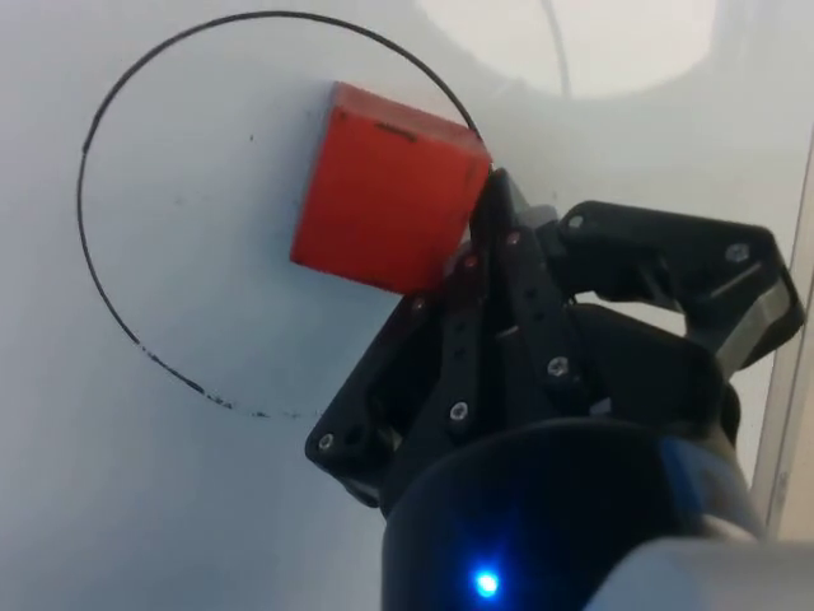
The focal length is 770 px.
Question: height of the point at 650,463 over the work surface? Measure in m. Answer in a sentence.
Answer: The point at 650,463 is 0.188 m above the work surface.

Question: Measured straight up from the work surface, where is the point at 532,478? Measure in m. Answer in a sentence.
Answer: Relative to the work surface, the height of the point at 532,478 is 0.186 m.

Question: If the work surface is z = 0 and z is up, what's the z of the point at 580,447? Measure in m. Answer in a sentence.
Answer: Relative to the work surface, the height of the point at 580,447 is 0.183 m.

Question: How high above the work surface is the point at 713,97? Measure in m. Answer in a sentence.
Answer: Measured up from the work surface, the point at 713,97 is at 0.000 m.

